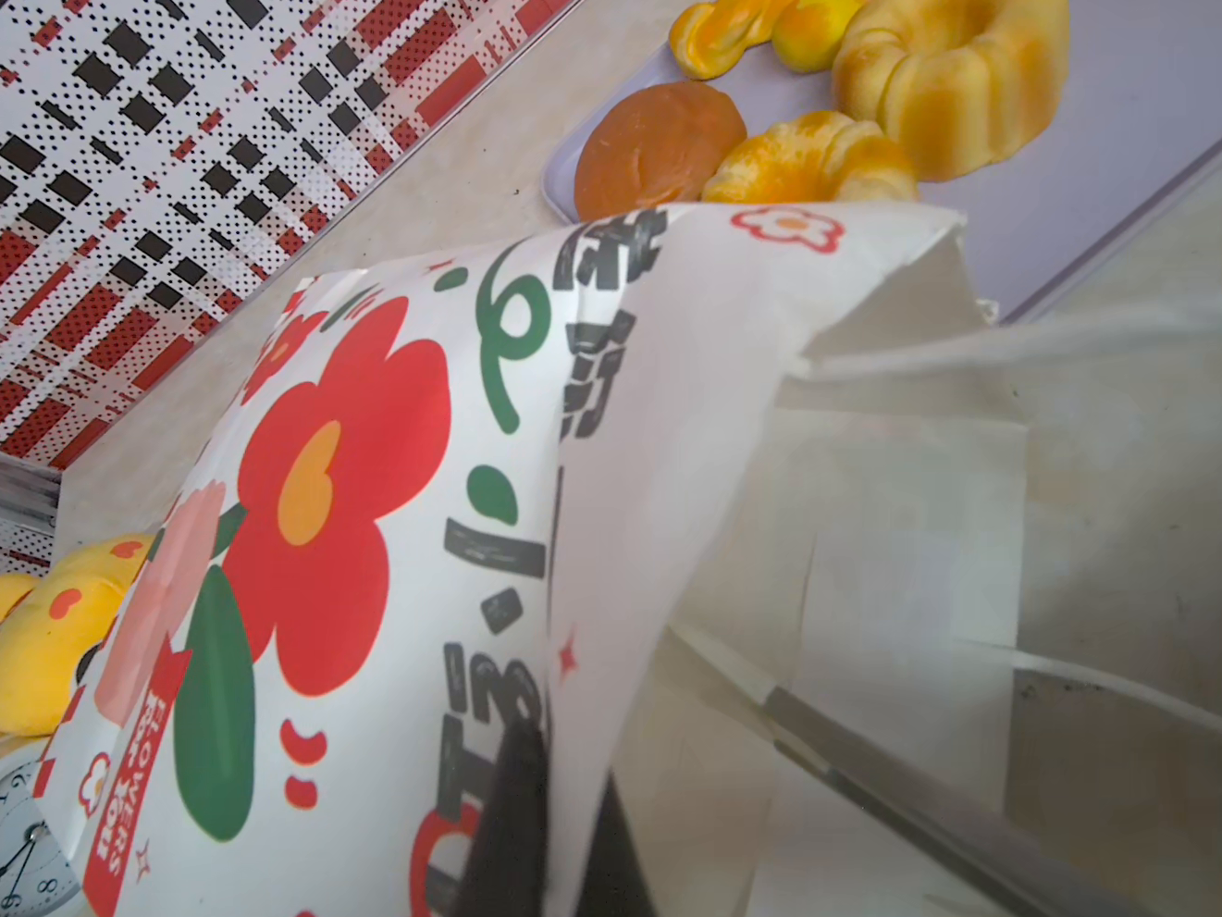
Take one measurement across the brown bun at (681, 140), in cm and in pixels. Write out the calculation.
Actual size ≈ 8.3 cm
Opposite edges: (578, 162), (745, 128)
Size in the image = √((745 - 578)² + (162 - 128)²) = 170 px
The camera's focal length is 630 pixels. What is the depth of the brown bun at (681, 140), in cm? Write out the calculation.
Distance = focal length · actual size / size in the image = 630 · 8.3 / 170 = 30.8 cm
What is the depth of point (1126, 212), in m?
0.23
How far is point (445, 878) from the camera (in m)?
0.10
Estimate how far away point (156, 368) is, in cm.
59.2
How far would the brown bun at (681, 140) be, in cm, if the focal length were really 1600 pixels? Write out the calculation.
Distance = focal length · actual size / size in the image = 1600 · 8.3 / 170 = 78.1 cm
